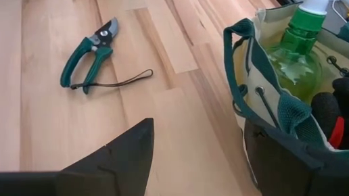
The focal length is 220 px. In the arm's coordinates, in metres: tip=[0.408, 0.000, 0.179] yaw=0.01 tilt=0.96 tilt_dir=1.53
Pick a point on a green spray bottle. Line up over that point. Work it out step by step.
Green spray bottle: pixel (304, 47)
Where the gripper would land: (178, 192)
Error right in the picture ≈ 0.124 m
Error up in the picture ≈ 0.121 m
Picture right, in the arm's axes = (cos(yaw), sin(yaw)) = (cos(0.01), sin(0.01)) = (1.000, 0.010)
Picture up, in the arm's axes = (-sin(yaw), cos(yaw)) = (-0.010, 1.000)
Move = error right · picture right + error up · picture up = 0.124 · (1.000, 0.010) + 0.121 · (-0.010, 1.000) = (0.123, 0.122) m
New position = tip + move = (0.408, 0.000) + (0.123, 0.122) = (0.531, 0.122) m
Length of the move = √(0.123² + 0.122²) = 0.173 m
Already lined up (within 0.02 m)? 0.173 ≥ 0.02, so no
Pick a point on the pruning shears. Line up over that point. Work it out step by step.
Pruning shears: pixel (103, 54)
Where the gripper would land: (178, 192)
Error right in the picture ≈ -0.126 m
Error up in the picture ≈ 0.202 m
Picture right, in the arm's axes = (cos(yaw), sin(yaw)) = (cos(0.01), sin(0.01)) = (1.000, 0.010)
Picture up, in the arm's axes = (-sin(yaw), cos(yaw)) = (-0.010, 1.000)
Move = error right · picture right + error up · picture up = -0.126 · (1.000, 0.010) + 0.202 · (-0.010, 1.000) = (-0.128, 0.201) m
New position = tip + move = (0.408, 0.000) + (-0.128, 0.201) = (0.280, 0.201) m
Length of the move = √((-0.128)² + 0.201²) = 0.238 m
Already lined up (within 0.02 m)? 0.238 ≥ 0.02, so no
